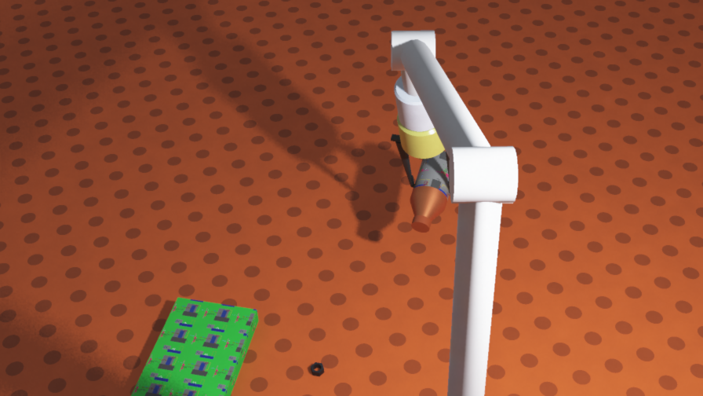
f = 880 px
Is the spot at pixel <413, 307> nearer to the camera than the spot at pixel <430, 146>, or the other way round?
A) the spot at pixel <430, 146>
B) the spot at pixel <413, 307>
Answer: A)
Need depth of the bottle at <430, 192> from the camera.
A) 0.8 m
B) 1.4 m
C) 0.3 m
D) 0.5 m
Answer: B)
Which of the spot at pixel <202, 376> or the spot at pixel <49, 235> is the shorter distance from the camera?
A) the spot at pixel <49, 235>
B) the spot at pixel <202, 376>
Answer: B)
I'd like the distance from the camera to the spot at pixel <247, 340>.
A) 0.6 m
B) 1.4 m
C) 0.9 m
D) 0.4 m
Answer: B)
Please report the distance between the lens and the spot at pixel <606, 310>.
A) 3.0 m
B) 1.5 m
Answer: B)
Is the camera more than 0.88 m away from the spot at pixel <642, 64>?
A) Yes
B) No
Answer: A)
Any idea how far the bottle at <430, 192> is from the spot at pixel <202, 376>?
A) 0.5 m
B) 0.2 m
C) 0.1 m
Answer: A)
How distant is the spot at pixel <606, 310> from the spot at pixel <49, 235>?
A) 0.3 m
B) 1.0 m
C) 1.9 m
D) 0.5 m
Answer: B)
